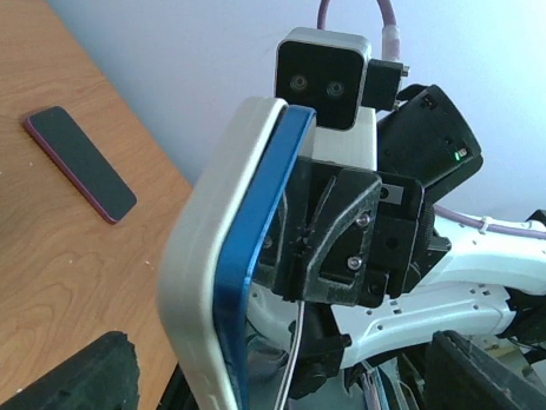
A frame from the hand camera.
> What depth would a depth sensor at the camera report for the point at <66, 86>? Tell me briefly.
Somewhere near 23.4 in.
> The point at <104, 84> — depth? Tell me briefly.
Depth: 26.8 in.
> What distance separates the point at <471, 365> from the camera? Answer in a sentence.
It's about 2.9 in away.
